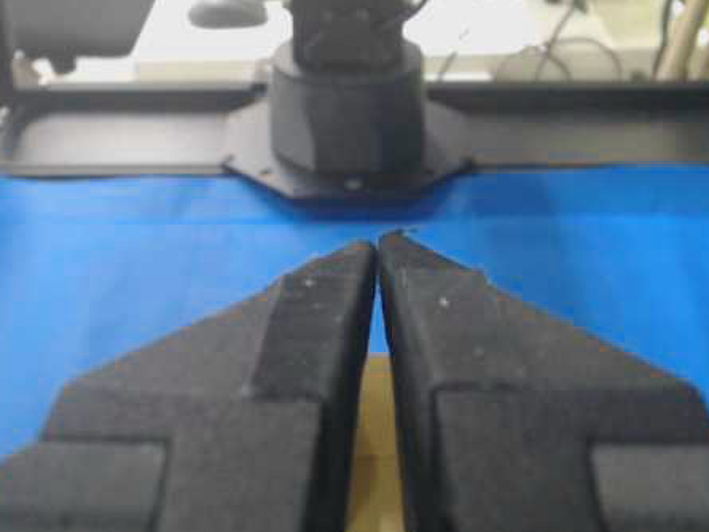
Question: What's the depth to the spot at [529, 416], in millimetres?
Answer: About 88 millimetres

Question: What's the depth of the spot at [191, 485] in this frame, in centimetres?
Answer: About 8.0 centimetres

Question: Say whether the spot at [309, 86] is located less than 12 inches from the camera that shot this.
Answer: No

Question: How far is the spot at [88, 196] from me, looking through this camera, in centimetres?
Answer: About 68.4 centimetres

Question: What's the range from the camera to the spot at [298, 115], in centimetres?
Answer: About 66.6 centimetres

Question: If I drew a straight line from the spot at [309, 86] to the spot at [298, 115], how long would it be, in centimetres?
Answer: About 2.6 centimetres

